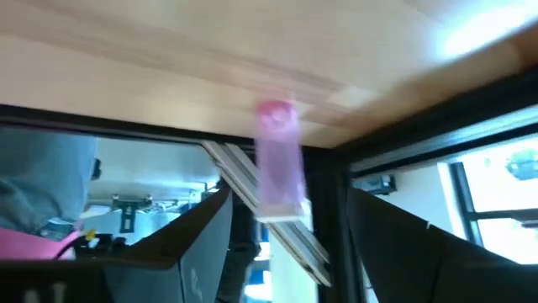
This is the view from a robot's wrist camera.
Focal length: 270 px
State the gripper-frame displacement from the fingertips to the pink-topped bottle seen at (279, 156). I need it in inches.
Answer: left: 0.2, up: 0.1, forward: 1.5
